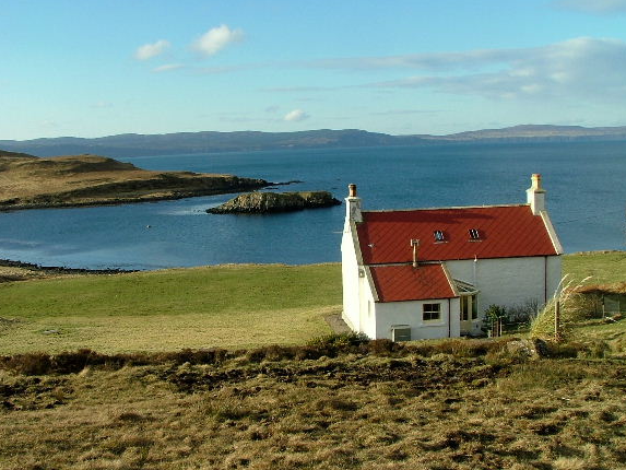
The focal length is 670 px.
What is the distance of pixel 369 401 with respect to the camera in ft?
64.2

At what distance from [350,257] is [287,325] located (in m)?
4.79

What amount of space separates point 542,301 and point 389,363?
13.2 m

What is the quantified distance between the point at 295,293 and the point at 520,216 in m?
16.1

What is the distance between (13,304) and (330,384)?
30330 millimetres

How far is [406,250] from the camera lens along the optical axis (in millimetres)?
33701

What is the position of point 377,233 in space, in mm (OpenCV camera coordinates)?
(3300, -80, 34375)

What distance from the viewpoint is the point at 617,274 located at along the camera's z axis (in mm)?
42396

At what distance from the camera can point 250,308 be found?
41068mm

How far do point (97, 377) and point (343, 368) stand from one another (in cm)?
869

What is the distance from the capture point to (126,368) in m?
24.3

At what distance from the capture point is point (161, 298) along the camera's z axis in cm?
4461

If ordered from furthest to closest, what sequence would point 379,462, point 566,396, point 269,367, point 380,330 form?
1. point 380,330
2. point 269,367
3. point 566,396
4. point 379,462

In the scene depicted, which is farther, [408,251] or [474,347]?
[408,251]

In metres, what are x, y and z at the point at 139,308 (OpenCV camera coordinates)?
(-10.88, 4.63, 41.94)

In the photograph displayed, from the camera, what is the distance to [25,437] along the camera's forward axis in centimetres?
1668

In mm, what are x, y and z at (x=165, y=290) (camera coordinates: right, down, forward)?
(-10430, 3907, 47352)

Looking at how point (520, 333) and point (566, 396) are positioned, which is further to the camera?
point (520, 333)

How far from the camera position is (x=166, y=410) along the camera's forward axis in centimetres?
1917

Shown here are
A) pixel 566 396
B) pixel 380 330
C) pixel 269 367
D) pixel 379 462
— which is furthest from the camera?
pixel 380 330

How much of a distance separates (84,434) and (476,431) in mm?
9808

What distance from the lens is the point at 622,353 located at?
24.4 m

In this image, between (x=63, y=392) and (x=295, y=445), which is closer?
(x=295, y=445)
